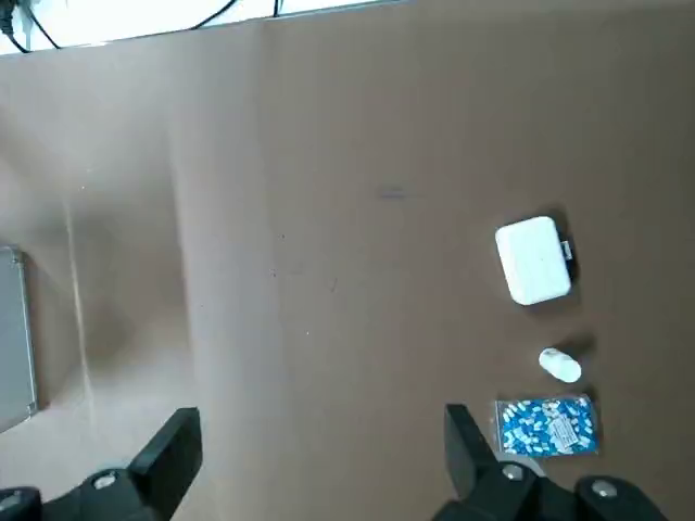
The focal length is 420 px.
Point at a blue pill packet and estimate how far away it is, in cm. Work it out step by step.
Position in the image: (541, 428)
Opposite edges: (498, 430), (596, 423)
Size in the image = sqrt((596 - 498)^2 + (430 - 423)^2) = 98 px
Physical size: about 13.5 cm
Distance from the camera = focal length * physical size / size in the image = 420 * 13.5 / 98 = 57.9 cm
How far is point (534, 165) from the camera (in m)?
0.576
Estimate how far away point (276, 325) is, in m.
0.598
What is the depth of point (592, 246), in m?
0.577
